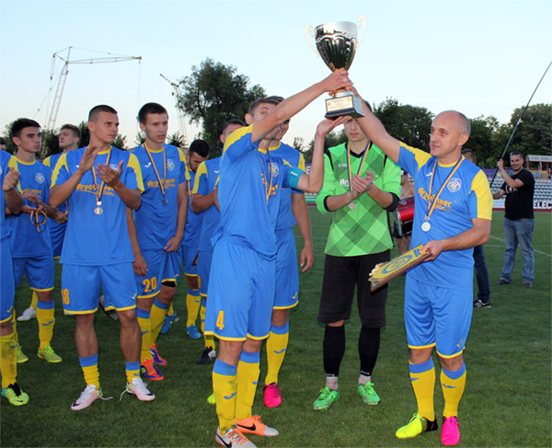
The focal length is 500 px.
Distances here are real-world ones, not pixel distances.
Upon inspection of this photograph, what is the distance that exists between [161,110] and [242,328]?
2650mm

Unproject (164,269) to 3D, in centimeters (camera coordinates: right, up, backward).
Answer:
(-119, -48, -539)

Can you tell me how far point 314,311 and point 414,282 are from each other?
4.12 meters

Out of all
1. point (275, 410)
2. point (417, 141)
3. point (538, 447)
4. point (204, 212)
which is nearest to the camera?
point (538, 447)

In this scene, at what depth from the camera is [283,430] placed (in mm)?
3904

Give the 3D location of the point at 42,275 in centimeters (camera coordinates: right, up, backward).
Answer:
(-255, -56, -552)

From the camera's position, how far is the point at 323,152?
367 cm

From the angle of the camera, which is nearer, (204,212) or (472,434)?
(472,434)

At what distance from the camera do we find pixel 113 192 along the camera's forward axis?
14.2 ft

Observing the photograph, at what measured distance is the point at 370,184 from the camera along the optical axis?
3.99 m

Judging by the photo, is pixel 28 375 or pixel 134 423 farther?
pixel 28 375

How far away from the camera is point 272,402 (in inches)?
172

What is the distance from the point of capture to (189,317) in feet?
21.9

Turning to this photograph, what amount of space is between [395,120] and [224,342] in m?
61.4

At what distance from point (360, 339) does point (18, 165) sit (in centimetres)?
405

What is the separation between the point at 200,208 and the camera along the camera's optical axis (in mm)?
5730

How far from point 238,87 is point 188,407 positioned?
65.4m

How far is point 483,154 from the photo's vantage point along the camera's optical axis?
76875 millimetres

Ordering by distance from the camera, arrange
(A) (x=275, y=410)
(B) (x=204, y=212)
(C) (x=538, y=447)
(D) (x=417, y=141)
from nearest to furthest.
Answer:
(C) (x=538, y=447) → (A) (x=275, y=410) → (B) (x=204, y=212) → (D) (x=417, y=141)

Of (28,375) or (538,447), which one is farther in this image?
(28,375)

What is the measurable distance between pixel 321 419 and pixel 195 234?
339cm

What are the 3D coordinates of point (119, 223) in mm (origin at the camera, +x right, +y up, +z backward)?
(-1349, 8, -4340)

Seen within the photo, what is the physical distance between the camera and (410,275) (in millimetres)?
3818
